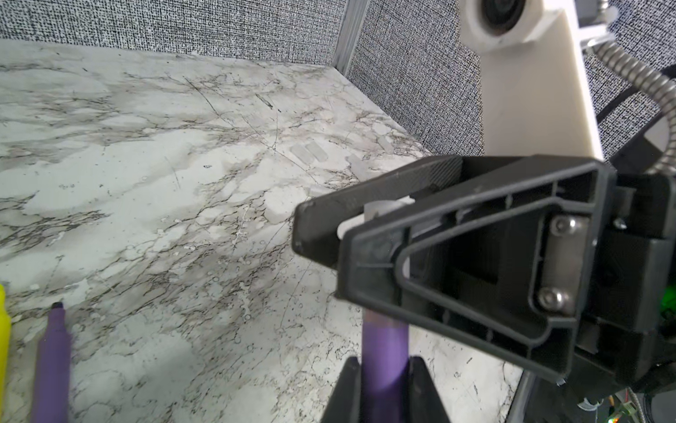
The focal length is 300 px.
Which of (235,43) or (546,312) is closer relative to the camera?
(546,312)

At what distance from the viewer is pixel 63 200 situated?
30.6 centimetres

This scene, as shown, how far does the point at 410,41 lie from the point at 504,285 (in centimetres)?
73.2

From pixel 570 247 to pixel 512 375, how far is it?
0.31 metres

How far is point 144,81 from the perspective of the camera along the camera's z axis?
0.47m

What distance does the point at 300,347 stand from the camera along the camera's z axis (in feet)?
0.90

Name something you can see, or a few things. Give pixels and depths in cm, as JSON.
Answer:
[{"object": "smooth purple pen", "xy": [383, 396], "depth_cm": 7.9}]

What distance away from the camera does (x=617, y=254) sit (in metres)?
0.09

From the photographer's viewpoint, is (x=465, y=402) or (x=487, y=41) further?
(x=465, y=402)

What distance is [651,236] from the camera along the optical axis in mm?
79

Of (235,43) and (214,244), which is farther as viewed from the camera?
(235,43)

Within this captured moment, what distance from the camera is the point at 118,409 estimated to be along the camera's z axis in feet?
0.71

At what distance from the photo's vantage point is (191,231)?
32.1cm

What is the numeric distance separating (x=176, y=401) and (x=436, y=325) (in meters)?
0.22

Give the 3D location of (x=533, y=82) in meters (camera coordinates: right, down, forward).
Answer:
(0.075, -0.046, 0.102)

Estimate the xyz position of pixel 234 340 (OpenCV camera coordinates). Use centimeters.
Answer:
(-8.3, 10.0, 26.3)

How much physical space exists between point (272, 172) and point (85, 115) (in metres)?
0.21

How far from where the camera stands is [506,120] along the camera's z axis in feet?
0.37
